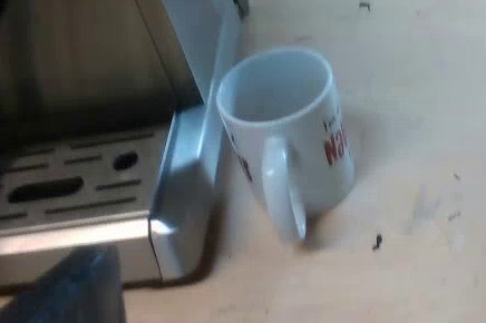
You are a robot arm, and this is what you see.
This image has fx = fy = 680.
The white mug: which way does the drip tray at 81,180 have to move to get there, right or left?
Right

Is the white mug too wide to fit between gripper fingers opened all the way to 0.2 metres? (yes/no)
No

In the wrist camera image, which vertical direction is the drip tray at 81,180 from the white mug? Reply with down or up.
Down

